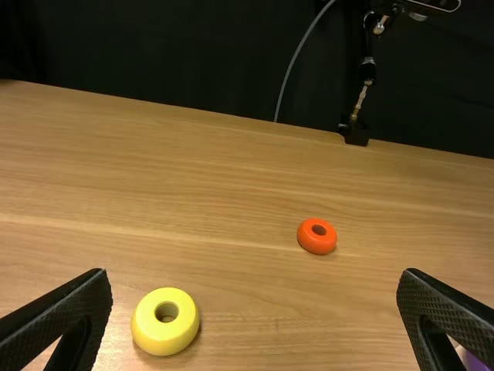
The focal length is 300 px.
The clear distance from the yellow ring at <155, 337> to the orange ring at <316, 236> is 14 centimeters.
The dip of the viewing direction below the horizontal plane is 34 degrees.
